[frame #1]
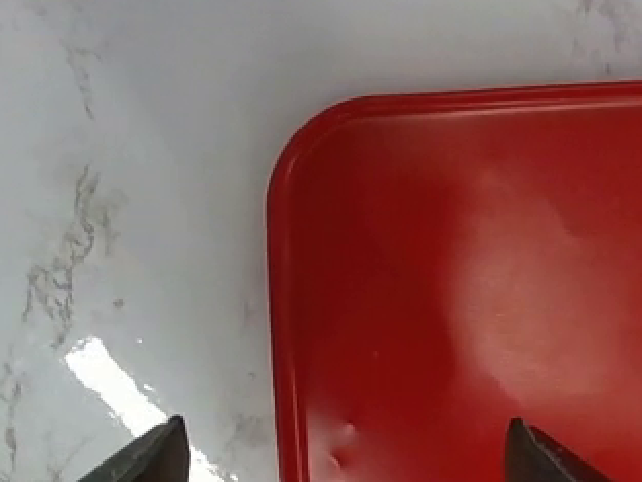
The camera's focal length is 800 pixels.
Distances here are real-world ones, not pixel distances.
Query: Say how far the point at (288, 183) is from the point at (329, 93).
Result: 2.1 cm
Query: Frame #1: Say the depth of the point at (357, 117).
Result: 16.9 cm
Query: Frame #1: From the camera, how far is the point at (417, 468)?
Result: 18.1 cm
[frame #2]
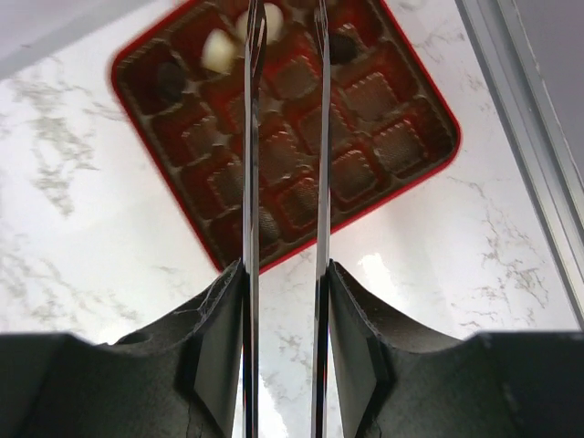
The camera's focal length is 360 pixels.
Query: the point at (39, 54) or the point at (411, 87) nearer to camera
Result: the point at (411, 87)
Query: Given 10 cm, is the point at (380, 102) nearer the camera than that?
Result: no
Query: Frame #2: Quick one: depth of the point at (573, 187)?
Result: 26.1 cm
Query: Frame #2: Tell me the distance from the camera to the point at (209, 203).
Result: 27.1 cm
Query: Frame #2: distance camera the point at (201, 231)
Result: 24.5 cm
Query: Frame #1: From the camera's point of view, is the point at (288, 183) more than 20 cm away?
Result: no
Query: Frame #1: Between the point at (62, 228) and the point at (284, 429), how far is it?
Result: 6.6 cm
